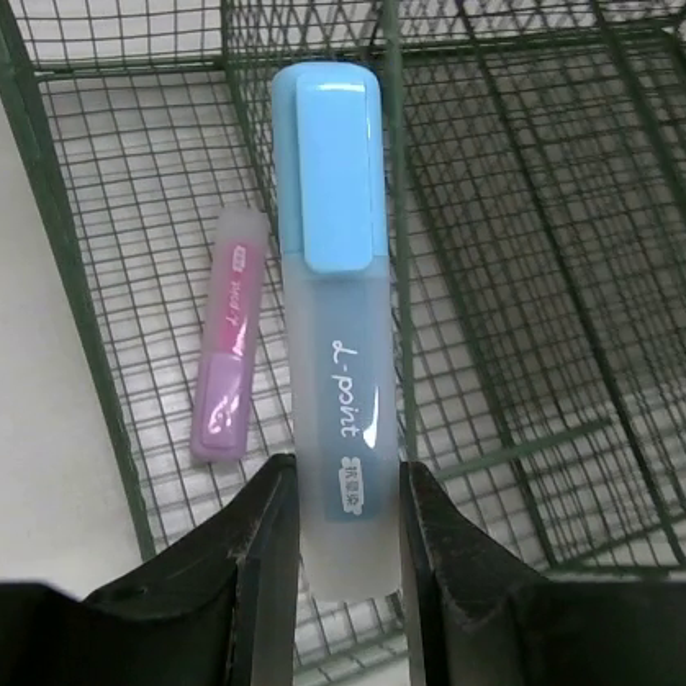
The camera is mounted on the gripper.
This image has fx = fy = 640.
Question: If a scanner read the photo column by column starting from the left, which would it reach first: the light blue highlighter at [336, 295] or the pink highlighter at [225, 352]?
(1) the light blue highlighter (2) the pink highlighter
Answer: (2) the pink highlighter

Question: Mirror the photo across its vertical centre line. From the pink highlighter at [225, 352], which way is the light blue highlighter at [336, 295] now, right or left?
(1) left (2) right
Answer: (1) left

